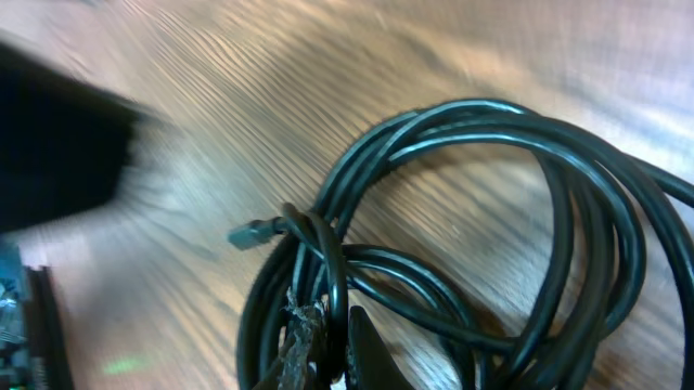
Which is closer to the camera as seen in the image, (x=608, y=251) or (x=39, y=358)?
(x=608, y=251)

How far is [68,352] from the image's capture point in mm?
323

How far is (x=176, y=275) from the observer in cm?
23.9

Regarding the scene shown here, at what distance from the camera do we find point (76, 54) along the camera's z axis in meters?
0.455

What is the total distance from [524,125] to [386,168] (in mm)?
49

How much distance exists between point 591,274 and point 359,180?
77 mm

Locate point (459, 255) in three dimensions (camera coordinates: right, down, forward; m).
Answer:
(0.043, 0.023, 0.130)

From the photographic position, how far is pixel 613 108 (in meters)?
0.109

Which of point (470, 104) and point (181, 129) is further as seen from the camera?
point (181, 129)

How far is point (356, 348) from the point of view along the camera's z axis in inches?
2.68

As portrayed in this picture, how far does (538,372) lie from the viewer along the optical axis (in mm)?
94

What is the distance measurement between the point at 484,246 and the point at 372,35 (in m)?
0.112

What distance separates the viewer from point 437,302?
12.5 cm

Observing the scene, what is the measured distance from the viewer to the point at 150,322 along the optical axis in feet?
0.817

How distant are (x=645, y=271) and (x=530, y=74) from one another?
0.073 meters

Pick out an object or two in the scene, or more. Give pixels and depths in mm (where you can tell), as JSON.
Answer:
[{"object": "cables", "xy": [476, 108]}, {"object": "small plug", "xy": [252, 234], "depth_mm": 186}]

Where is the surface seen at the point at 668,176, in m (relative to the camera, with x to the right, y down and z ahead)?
(0.089, -0.005, 0.096)

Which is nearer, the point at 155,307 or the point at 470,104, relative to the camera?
the point at 470,104
